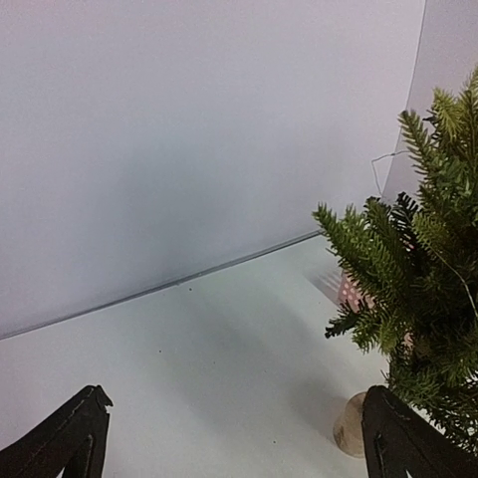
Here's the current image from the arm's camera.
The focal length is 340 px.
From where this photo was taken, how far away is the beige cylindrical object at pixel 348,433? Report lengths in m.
It's roughly 0.334 m from the lens.
